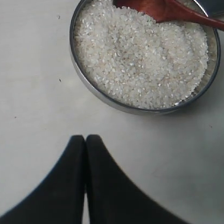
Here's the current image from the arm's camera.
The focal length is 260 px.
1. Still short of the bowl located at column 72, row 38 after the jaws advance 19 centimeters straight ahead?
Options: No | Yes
No
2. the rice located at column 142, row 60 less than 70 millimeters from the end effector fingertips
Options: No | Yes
No
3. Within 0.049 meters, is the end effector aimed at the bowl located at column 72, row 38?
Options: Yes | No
Yes
